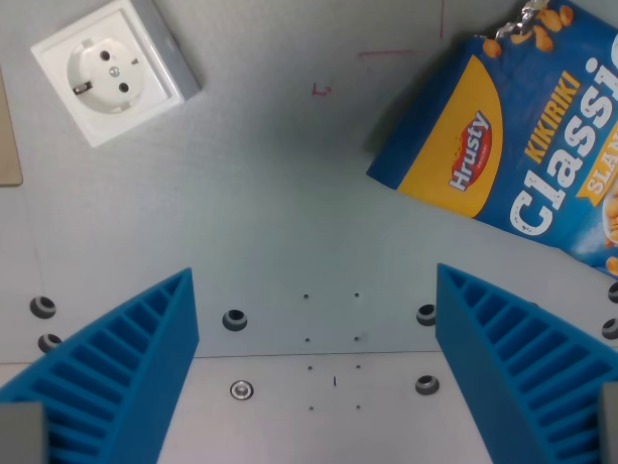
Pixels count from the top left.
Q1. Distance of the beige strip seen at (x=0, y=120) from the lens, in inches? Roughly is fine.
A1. 15 in

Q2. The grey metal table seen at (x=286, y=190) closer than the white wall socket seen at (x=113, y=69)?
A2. nope

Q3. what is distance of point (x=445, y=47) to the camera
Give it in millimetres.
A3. 368 mm

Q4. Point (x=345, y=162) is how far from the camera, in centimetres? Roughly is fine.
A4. 40 cm

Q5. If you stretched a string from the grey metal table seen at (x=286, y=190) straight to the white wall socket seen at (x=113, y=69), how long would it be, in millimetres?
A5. 129 mm

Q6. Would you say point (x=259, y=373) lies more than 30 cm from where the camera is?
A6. yep

